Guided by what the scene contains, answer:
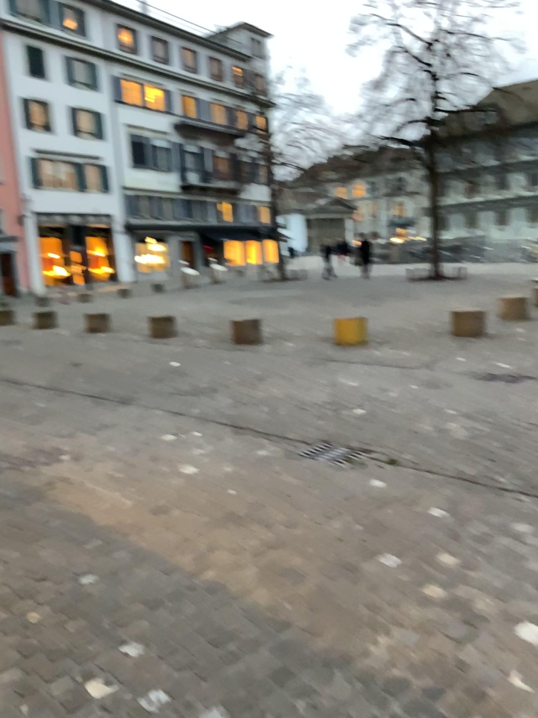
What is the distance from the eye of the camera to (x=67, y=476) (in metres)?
4.15

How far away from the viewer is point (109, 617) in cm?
242

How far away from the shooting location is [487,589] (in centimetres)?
250

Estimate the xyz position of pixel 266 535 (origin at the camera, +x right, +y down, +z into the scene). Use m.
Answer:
(-0.01, 0.96, 3.13)

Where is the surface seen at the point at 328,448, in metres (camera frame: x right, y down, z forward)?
(0.46, 0.74, 4.54)

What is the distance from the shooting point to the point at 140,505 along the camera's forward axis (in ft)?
11.8

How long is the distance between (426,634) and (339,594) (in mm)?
413

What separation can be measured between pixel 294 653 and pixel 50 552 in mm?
1480

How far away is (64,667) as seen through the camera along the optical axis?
213 centimetres

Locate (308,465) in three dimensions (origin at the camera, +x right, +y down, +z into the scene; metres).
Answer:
(0.28, 0.80, 4.20)

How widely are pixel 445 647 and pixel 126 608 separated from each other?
127 centimetres

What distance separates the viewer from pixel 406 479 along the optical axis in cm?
382

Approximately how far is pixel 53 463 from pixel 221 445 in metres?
1.26

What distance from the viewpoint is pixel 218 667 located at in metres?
2.08

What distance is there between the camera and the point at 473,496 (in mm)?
3492

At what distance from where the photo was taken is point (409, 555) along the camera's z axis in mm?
2826

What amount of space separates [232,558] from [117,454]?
199 cm
